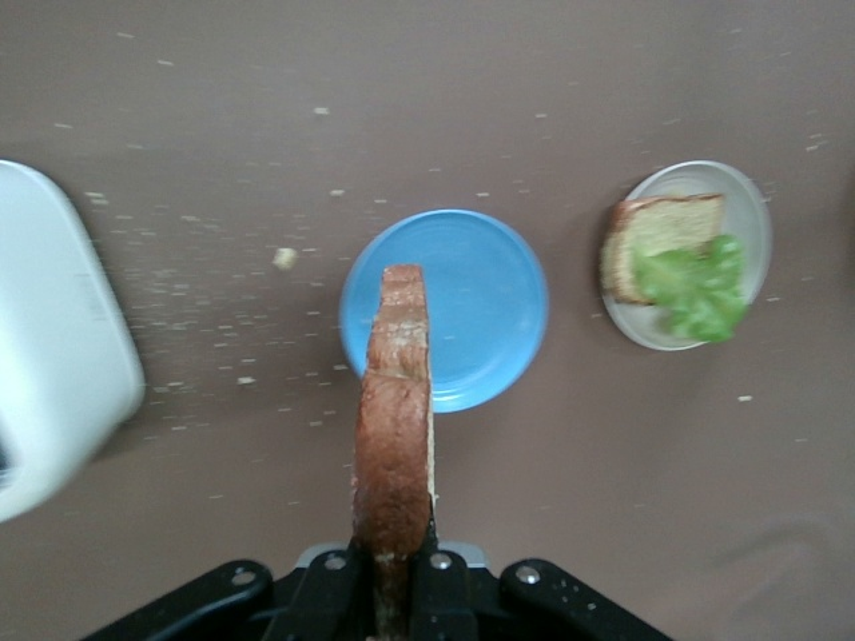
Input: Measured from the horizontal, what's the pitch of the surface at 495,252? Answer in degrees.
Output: 20 deg
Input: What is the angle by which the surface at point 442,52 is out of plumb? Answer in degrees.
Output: 90 deg
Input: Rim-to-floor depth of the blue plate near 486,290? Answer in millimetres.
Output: 20 millimetres
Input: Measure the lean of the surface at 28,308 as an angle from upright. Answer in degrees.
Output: 1 deg
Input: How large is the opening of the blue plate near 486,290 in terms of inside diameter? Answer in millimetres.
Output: 186 millimetres
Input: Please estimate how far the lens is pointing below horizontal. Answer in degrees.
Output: 71 deg
